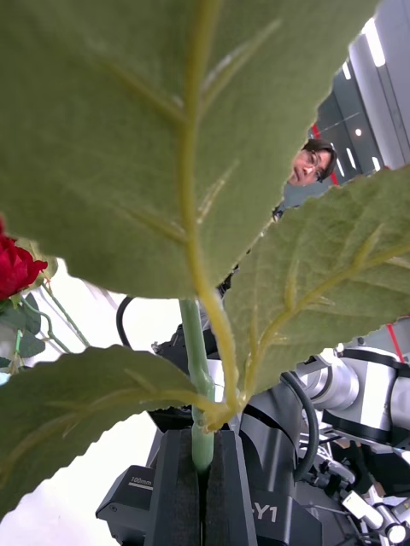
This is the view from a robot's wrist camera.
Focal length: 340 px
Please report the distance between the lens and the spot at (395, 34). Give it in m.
About 4.10 meters.
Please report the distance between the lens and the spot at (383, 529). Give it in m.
About 1.37 meters.
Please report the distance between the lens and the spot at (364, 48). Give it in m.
About 4.60 meters.
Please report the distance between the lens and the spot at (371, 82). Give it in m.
About 4.79 meters.
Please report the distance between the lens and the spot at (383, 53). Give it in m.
About 4.40 meters.
